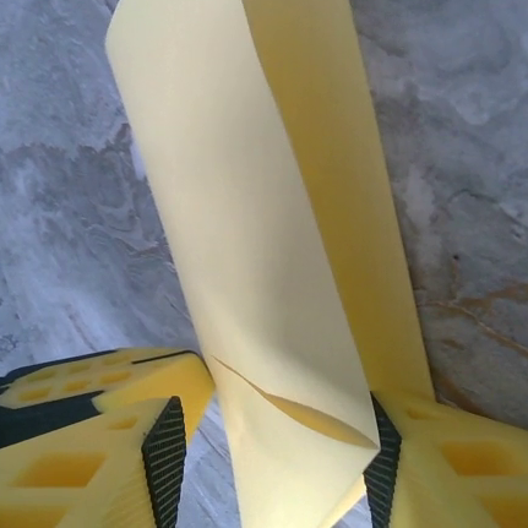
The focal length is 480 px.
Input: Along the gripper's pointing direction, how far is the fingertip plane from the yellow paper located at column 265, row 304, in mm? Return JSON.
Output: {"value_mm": 23}
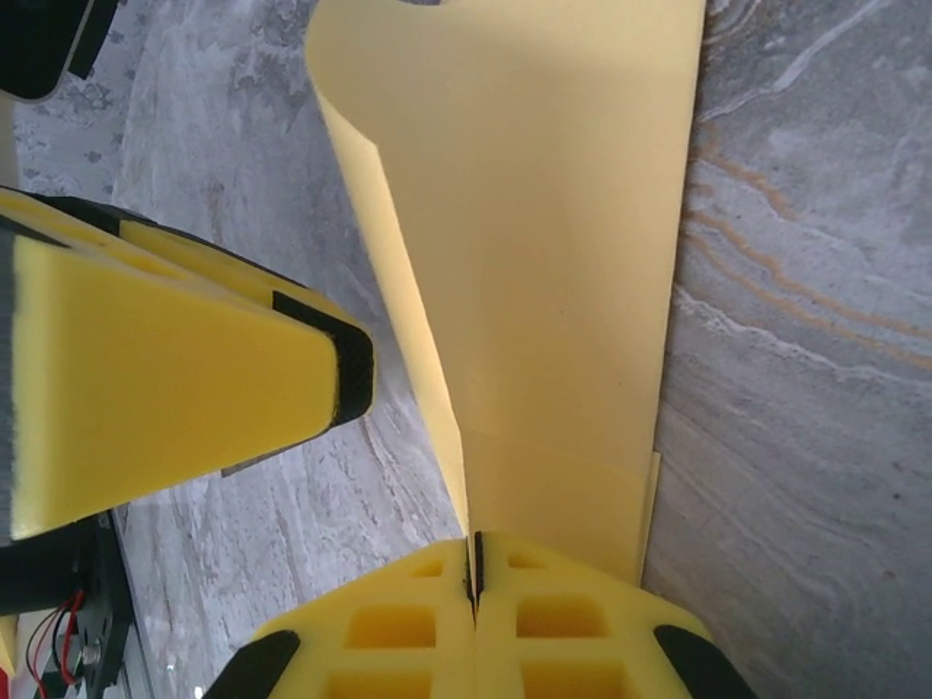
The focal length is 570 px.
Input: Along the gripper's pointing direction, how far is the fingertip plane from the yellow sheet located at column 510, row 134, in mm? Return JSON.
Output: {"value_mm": 46}
